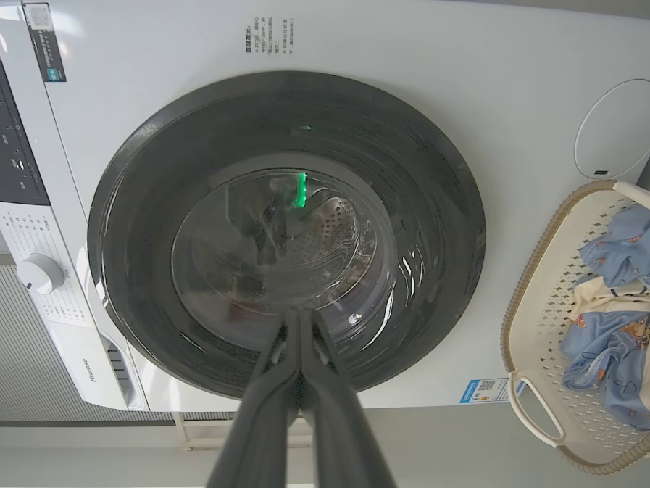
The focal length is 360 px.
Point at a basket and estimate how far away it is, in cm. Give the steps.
Location: (600, 443)
Edge pixels: (627, 183), (627, 465)
Apparent size = 465 - 183 = 282 px
Actual size ≈ 27.6 cm
Depth = focal length × actual size / apparent size = 360 × 27.6 / 282 = 35.2 cm
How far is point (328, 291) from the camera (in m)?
0.525
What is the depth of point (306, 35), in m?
0.324
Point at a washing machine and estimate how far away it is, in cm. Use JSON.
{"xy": [249, 158], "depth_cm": 36.5}
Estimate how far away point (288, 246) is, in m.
0.488
